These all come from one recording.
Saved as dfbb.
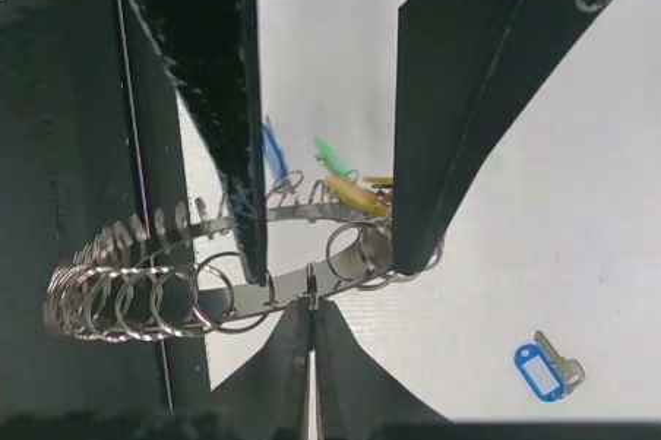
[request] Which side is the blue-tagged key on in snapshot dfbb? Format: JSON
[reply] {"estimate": "right"}
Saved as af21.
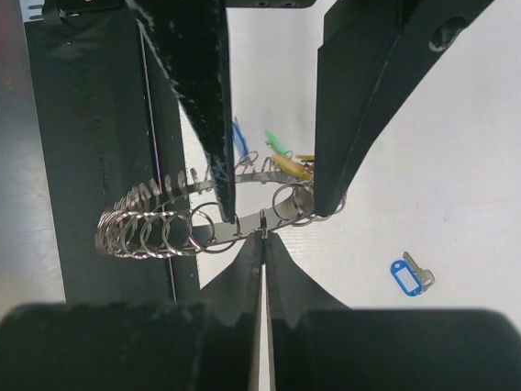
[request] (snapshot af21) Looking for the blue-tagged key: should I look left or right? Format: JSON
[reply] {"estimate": "right"}
